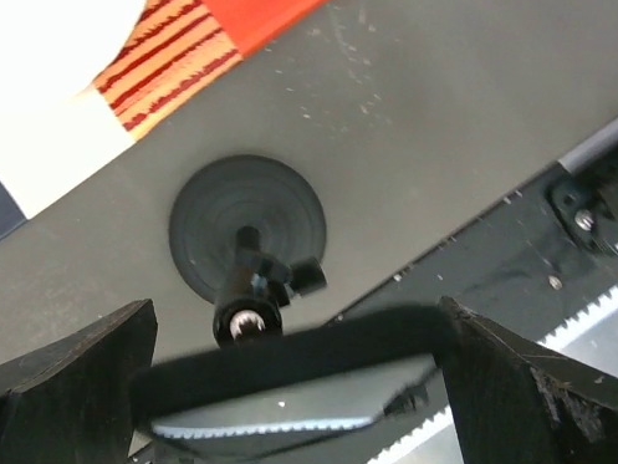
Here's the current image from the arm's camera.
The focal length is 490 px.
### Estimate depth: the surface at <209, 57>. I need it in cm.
32.3 centimeters

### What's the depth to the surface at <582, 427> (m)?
0.073 meters

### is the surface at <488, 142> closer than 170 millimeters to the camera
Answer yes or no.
No

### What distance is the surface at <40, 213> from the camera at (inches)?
13.1 inches

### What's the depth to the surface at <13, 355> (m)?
0.342 meters

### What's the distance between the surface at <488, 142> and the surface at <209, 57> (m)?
0.210 meters

